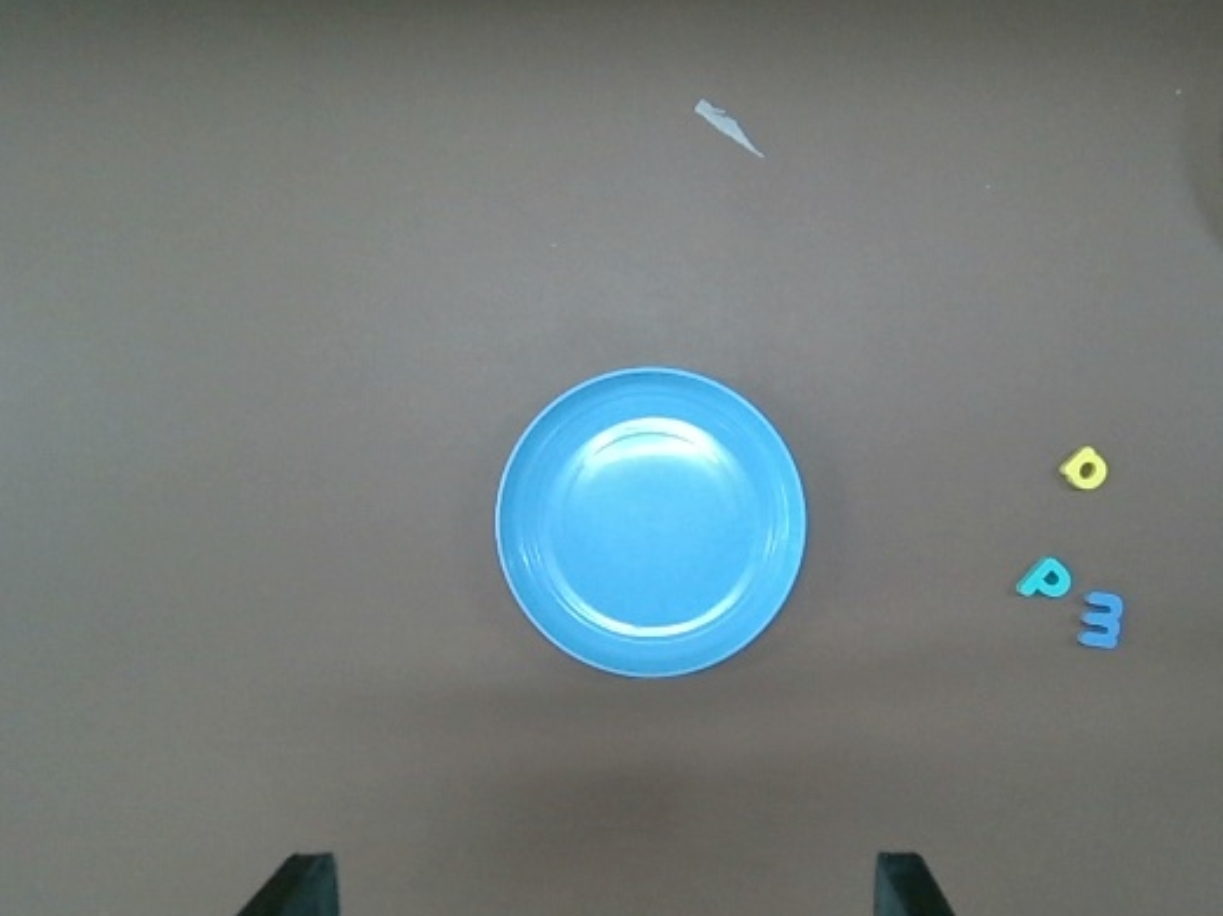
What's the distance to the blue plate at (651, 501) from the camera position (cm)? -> 59.5 centimeters
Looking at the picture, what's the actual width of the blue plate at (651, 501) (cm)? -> 19.7 centimeters
